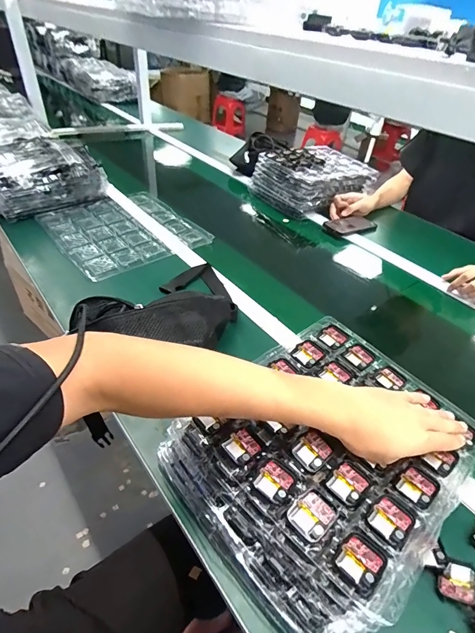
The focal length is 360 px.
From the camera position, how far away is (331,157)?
1.194 m

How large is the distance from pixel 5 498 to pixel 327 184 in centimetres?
133.3

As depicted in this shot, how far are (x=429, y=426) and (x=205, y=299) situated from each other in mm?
376

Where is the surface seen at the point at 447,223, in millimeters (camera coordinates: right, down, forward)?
(695, -302, 1204)

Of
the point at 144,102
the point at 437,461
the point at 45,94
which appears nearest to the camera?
the point at 437,461

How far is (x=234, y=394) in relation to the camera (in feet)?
1.130

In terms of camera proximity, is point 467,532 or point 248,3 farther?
point 248,3

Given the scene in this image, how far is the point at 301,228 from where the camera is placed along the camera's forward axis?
1.078 meters

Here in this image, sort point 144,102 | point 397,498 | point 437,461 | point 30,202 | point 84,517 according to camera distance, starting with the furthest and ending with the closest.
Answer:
point 144,102
point 84,517
point 30,202
point 437,461
point 397,498

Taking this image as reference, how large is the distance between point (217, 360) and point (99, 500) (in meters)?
1.003

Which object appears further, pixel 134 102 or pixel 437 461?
pixel 134 102

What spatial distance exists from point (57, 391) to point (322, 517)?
10.09 inches

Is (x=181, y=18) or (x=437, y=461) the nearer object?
(x=437, y=461)

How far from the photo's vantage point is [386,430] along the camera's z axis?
34.8cm

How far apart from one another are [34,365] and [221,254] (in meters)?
0.642

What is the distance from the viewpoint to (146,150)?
1.701 meters

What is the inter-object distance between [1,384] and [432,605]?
0.458 metres

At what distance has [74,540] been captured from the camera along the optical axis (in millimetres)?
1020

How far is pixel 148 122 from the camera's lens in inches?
64.77

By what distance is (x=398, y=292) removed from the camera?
130.8cm

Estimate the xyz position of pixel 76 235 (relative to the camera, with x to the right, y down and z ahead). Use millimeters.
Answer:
(-376, -187, 879)

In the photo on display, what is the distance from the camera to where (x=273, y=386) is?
0.352m

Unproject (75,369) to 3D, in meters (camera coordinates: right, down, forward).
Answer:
(-0.130, 0.044, 0.296)
